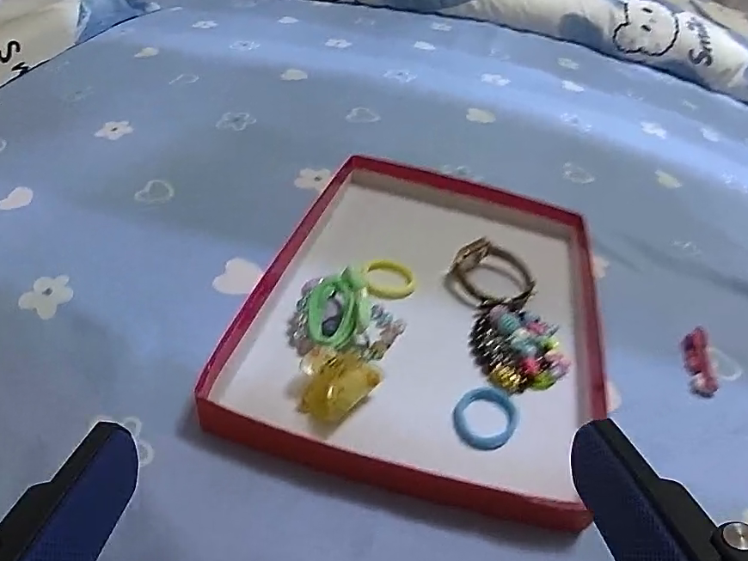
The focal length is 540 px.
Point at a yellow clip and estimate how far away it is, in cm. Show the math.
Location: (338, 387)
Edges: (308, 416), (366, 362)
Apparent size = √((366 − 308)² + (416 − 362)²) = 79 px
True size ≈ 4.3 cm
Distance = focal length × true size / apparent size = 540 × 4.3 / 79 = 29.4 cm
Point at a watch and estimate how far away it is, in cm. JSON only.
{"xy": [490, 272], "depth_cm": 40.0}
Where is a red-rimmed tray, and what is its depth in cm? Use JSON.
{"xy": [589, 326], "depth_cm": 34.2}
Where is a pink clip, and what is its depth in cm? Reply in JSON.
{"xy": [699, 361], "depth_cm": 33.3}
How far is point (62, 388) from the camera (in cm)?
27.6
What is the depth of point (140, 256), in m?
0.38
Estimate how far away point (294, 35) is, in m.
0.80
